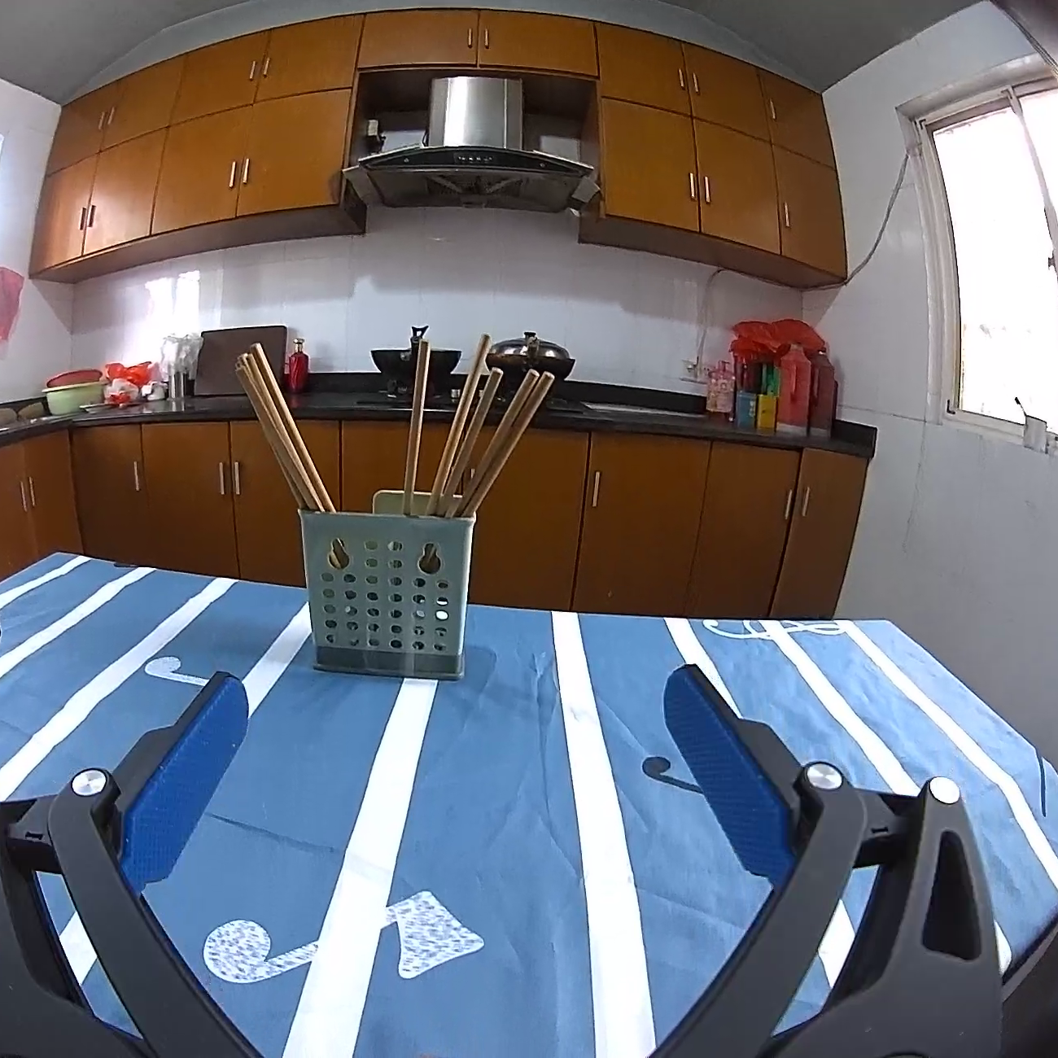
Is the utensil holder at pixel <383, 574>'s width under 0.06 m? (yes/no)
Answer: No.
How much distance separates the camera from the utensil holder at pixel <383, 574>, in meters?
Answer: 0.386 m.
